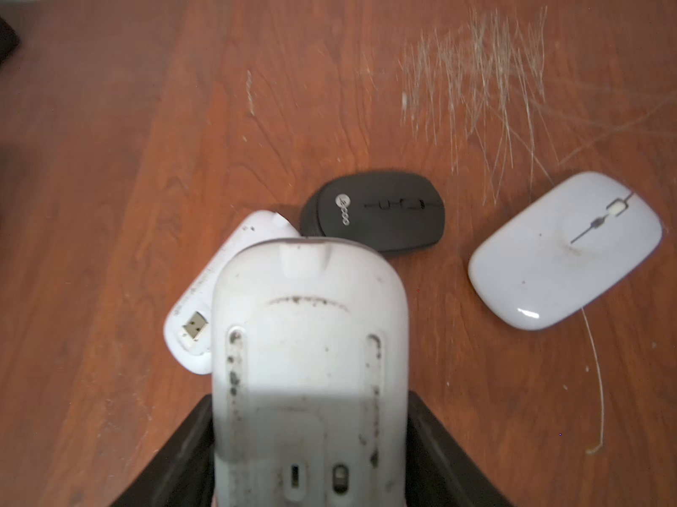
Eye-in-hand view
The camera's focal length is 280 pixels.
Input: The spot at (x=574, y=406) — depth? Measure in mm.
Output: 177 mm
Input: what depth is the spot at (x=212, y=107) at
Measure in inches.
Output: 10.0 in
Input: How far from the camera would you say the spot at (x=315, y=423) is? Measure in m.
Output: 0.067 m
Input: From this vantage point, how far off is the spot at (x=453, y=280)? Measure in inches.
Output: 7.8 in
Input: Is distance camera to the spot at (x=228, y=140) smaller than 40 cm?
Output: Yes
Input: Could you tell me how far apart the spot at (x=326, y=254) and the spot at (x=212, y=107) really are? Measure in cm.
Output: 25.0 cm
